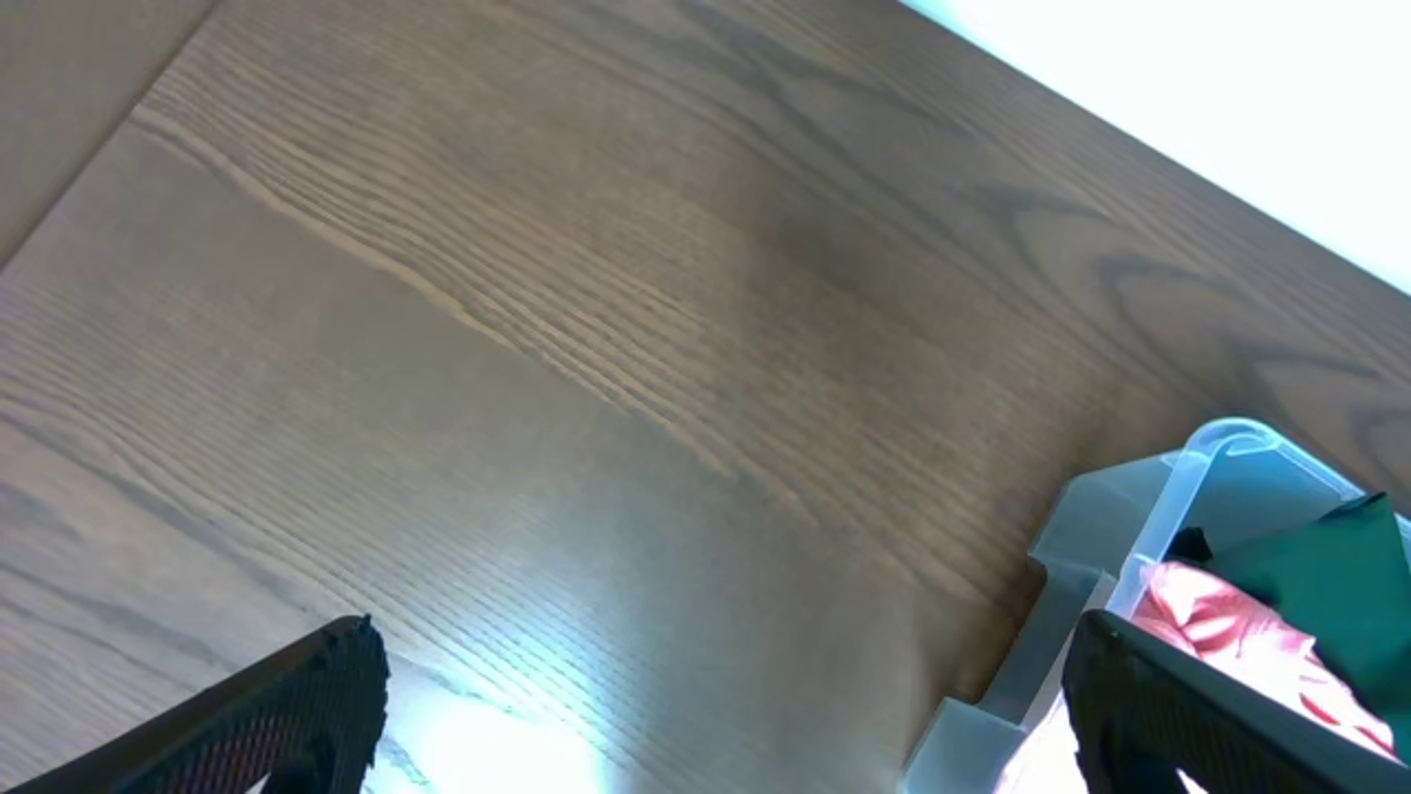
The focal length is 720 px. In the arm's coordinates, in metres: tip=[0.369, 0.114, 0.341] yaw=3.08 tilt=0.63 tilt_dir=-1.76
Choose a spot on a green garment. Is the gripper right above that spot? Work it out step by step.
Green garment: pixel (1326, 572)
Going straight down, the gripper lands at: (650, 548)
Gap right in the image ≈ 0.308 m
Gap up in the image ≈ -0.003 m
Image right, in the arm's axes = (cos(yaw), sin(yaw)) = (cos(3.08), sin(3.08)) = (-0.998, 0.062)
Image up, in the arm's axes = (-sin(yaw), cos(yaw)) = (-0.062, -0.998)
Move = gap right * image right + gap up * image up = 0.308 * (-0.998, 0.062) + (-0.003) * (-0.062, -0.998) = (-0.307, 0.022) m
New position = tip + move = (0.369, 0.114) + (-0.307, 0.022) = (0.062, 0.136) m
Distance to move = sqrt((-0.307)^2 + 0.022^2) = 0.308 m
Lined up (within 0.02 m)? 0.308 >= 0.02, so no
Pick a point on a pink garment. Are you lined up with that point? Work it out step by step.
Pink garment: pixel (1198, 614)
Going straight down, the gripper lands at: (650, 548)
Gap right in the image ≈ 0.257 m
Gap up in the image ≈ -0.024 m
Image right, in the arm's axes = (cos(yaw), sin(yaw)) = (cos(3.08), sin(3.08)) = (-0.998, 0.062)
Image up, in the arm's axes = (-sin(yaw), cos(yaw)) = (-0.062, -0.998)
Move = gap right * image right + gap up * image up = 0.257 * (-0.998, 0.062) + (-0.024) * (-0.062, -0.998) = (-0.255, 0.040) m
New position = tip + move = (0.369, 0.114) + (-0.255, 0.040) = (0.114, 0.154) m
Distance to move = sqrt((-0.255)^2 + 0.040^2) = 0.258 m
Lined up (within 0.02 m)? 0.258 >= 0.02, so no
